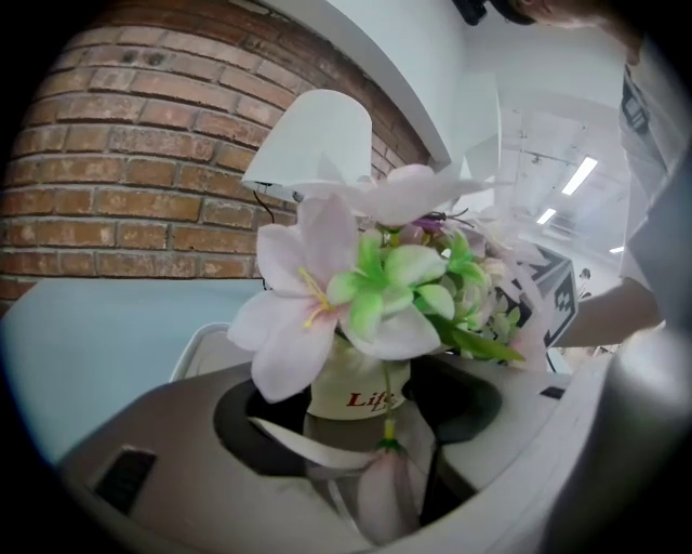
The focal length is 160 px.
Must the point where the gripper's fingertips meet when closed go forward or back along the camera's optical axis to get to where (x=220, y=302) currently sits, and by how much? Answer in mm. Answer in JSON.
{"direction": "forward", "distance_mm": 119}

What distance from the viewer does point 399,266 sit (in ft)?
0.21

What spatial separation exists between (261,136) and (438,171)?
0.79 meters

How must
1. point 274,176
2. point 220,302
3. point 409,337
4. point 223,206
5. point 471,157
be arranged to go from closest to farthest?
point 409,337
point 274,176
point 220,302
point 223,206
point 471,157

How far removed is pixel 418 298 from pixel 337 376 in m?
0.06

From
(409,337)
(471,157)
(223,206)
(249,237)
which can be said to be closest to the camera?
(409,337)

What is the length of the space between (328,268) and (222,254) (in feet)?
1.15

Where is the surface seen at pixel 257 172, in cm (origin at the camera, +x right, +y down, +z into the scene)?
(-11.6, -12.0, 16.0)

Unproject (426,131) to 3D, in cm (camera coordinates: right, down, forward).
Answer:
(28.3, -55.9, 49.2)

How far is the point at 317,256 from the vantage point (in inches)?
2.82

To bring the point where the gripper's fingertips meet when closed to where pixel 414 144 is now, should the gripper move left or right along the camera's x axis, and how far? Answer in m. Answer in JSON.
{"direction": "right", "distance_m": 0.261}

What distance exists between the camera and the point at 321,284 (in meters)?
0.07

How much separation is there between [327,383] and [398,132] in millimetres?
772

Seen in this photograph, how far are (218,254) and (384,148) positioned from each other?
60.8 centimetres

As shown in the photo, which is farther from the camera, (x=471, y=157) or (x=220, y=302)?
(x=471, y=157)

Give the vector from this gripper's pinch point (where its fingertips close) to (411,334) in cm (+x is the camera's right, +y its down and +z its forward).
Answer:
(1.4, -2.9, -5.1)

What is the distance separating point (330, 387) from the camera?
7.8 cm

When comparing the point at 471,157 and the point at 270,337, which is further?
the point at 471,157

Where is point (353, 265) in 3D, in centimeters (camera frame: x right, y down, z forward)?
(-0.1, -0.3, 6.8)

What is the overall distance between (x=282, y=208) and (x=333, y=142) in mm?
233

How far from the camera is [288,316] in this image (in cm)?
6.7

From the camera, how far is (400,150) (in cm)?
55.8

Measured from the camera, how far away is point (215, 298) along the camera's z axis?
0.771 feet

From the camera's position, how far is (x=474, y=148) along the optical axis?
56.8cm

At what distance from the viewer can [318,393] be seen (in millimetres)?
79

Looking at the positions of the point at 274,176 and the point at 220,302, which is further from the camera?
the point at 220,302

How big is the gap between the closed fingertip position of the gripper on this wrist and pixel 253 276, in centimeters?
35.5
